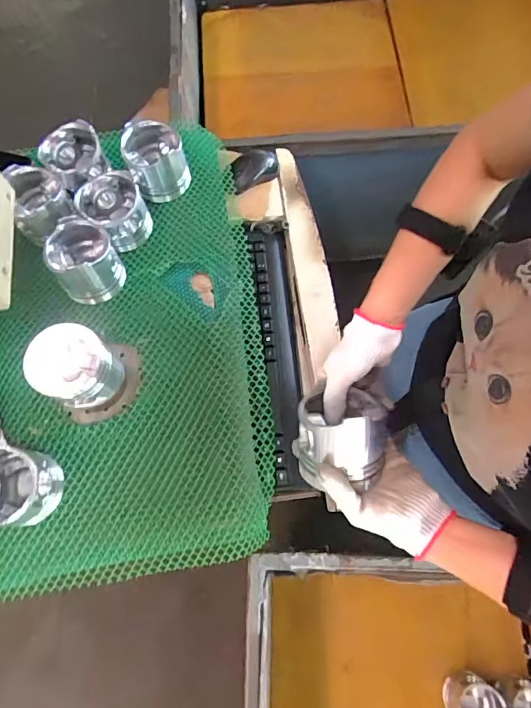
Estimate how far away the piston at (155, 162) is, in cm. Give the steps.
Opposite edges: (156, 121), (157, 203)
True size ~ 13.0 cm
Size in pixels = sqrt((157 - 156)**2 + (203 - 121)**2) = 82 px
Focal length ~ 450 px
Depth = focal length * true size / size in pixels = 450 * 13.0 / 82 = 71.3 cm
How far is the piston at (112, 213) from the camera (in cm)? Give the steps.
Opposite edges: (92, 178), (141, 246)
True size ~ 12.6 cm
Size in pixels = sqrt((141 - 92)**2 + (246 - 178)**2) = 84 px
Depth = focal length * true size / size in pixels = 450 * 12.6 / 84 = 67.5 cm
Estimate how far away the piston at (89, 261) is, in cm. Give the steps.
Opposite edges: (59, 223), (114, 297)
True size ~ 13.3 cm
Size in pixels = sqrt((114 - 59)**2 + (297 - 223)**2) = 92 px
Depth = focal length * true size / size in pixels = 450 * 13.3 / 92 = 65.1 cm
